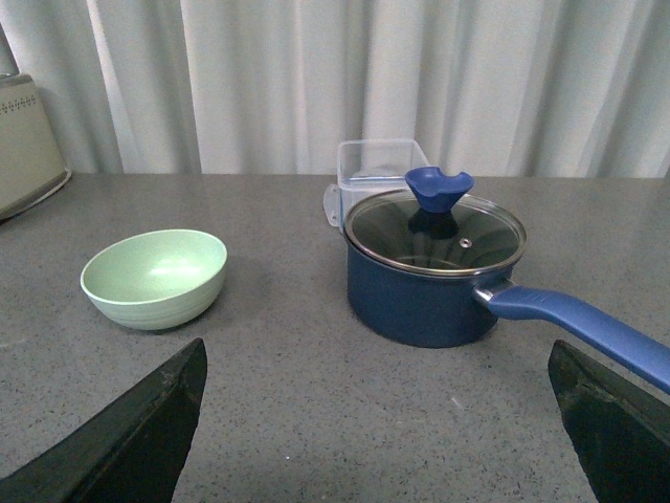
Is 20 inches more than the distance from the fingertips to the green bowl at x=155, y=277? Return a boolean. true
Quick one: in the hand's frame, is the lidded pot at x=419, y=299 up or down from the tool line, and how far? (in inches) down by 5.5
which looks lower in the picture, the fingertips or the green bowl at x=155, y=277 the fingertips
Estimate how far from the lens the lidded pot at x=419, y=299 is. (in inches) 13.9
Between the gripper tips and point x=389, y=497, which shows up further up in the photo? the gripper tips
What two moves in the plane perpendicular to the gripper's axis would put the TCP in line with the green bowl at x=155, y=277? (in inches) left by 8.2, down by 7.1
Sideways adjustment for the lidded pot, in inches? right by 2.4
